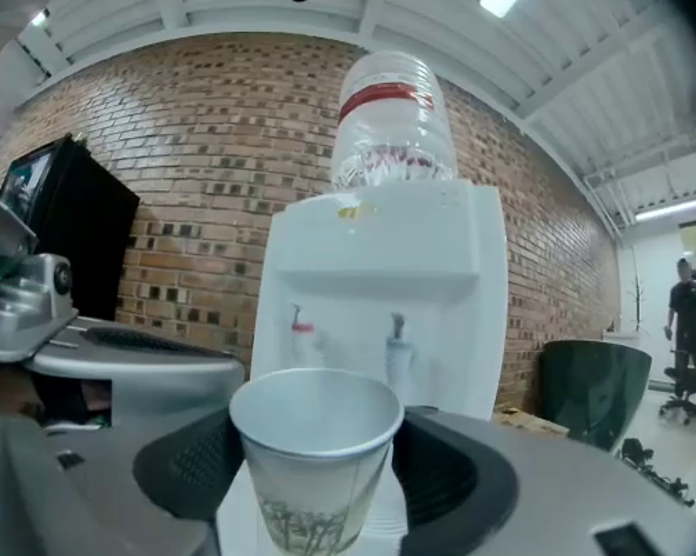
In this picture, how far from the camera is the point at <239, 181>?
It's roughly 0.695 m from the lens.
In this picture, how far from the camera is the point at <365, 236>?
It's roughly 0.231 m from the lens.
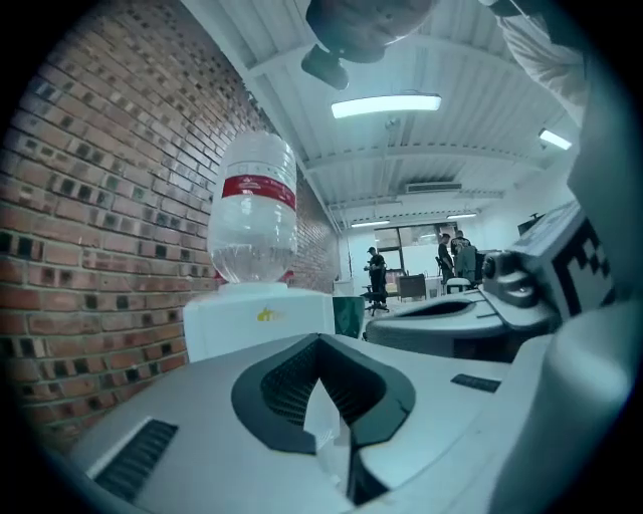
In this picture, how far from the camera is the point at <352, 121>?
It's roughly 1.697 m from the lens.
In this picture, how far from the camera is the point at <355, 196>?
It's roughly 3.673 m from the lens.
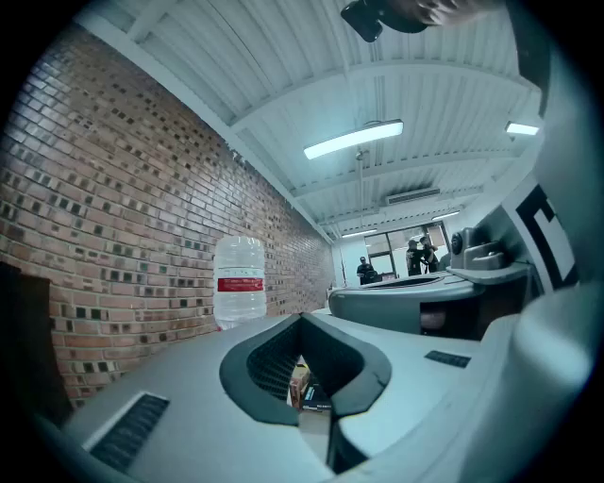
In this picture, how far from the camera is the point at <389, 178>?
It's roughly 2.648 m from the lens.
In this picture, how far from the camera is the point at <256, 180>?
It's roughly 1.620 m from the lens.
